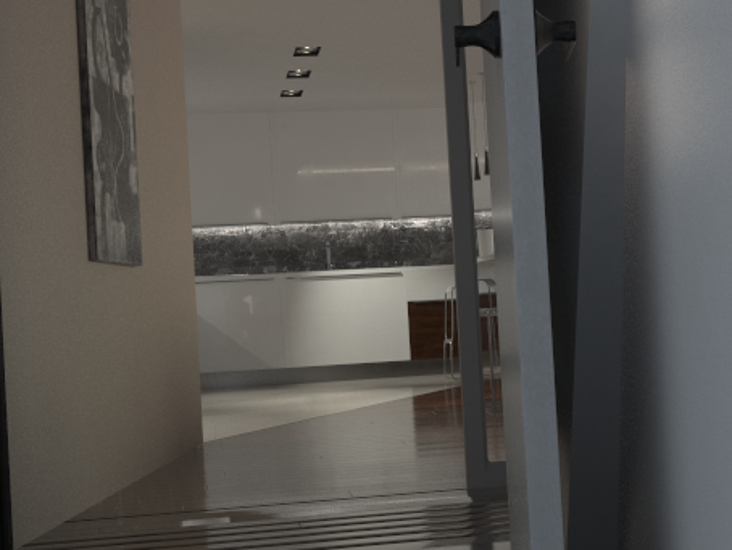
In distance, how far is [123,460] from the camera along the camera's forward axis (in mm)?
5532

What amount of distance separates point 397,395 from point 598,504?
7.80m

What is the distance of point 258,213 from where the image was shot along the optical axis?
13186mm

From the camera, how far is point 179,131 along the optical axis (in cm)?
713

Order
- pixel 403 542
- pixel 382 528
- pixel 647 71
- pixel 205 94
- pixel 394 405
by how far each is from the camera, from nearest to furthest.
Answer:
pixel 647 71
pixel 403 542
pixel 382 528
pixel 394 405
pixel 205 94

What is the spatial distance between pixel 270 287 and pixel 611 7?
1101cm

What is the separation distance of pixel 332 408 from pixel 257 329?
3666mm

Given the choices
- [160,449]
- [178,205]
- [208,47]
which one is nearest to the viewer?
[160,449]

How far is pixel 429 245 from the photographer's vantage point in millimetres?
13678

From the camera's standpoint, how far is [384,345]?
12.9 meters

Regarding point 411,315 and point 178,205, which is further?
point 411,315

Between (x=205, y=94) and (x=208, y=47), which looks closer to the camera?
(x=208, y=47)

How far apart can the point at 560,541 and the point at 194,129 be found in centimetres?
1171

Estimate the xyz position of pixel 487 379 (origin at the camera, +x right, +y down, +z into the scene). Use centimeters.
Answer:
(42, 36, 482)

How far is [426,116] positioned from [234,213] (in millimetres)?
2008

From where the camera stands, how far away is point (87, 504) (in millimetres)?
4972

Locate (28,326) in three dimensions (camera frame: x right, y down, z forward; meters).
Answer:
(-1.01, 0.16, 4.39)

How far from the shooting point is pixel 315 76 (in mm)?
11354

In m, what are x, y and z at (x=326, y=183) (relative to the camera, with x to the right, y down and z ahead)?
(-0.36, -0.85, 13.26)

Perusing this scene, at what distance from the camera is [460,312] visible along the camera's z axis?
481 cm

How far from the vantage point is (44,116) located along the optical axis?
470 centimetres

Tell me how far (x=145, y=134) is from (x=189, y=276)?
1.07 m

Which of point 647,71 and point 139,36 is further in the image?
point 139,36
